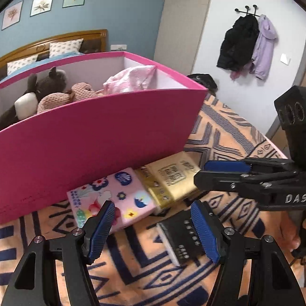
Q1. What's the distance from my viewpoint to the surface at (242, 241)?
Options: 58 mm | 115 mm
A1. 58 mm

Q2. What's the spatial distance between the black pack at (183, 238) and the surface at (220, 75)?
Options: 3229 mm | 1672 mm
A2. 1672 mm

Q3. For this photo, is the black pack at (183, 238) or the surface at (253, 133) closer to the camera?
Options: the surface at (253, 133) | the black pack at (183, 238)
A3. the black pack at (183, 238)

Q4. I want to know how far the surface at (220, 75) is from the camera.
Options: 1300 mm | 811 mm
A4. 1300 mm

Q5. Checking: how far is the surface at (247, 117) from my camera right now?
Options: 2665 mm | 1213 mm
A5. 1213 mm

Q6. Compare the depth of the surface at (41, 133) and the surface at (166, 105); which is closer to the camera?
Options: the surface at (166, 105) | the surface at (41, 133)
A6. the surface at (41, 133)

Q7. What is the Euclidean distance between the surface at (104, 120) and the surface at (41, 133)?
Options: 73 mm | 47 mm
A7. 47 mm

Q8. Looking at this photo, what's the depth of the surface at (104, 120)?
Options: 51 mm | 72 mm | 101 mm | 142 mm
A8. 101 mm

